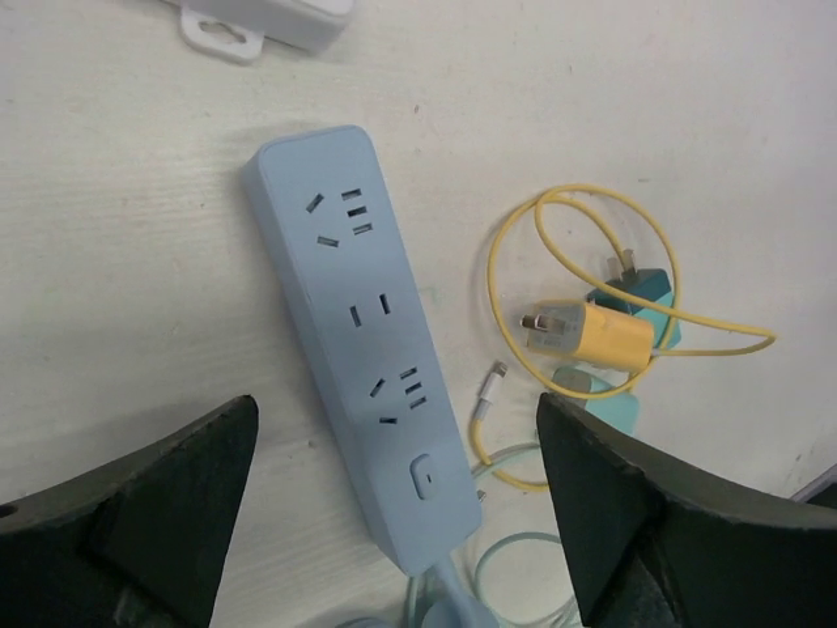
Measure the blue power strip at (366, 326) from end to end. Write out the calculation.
True size: about 17.1 cm
Edges: (298, 137), (448, 554)
Apparent size = sqrt((448 - 298)^2 + (554 - 137)^2) = 443 px
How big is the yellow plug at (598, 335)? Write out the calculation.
True size: about 6.2 cm
Edges: (522, 318), (651, 348)
Apparent size = sqrt((651 - 522)^2 + (348 - 318)^2) = 132 px
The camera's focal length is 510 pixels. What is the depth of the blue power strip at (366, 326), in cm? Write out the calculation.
Distance = focal length * true size / apparent size = 510 * 17.1 / 443 = 19.7 cm
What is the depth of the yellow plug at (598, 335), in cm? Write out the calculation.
Distance = focal length * true size / apparent size = 510 * 6.2 / 132 = 24.0 cm
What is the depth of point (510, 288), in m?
0.26
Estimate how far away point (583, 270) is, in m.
0.28
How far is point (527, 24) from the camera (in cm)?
25.1
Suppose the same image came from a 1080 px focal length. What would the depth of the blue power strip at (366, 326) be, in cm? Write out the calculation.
Distance = focal length * true size / apparent size = 1080 * 17.1 / 443 = 41.7 cm
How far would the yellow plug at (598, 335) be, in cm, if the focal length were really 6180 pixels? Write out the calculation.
Distance = focal length * true size / apparent size = 6180 * 6.2 / 132 = 290.3 cm
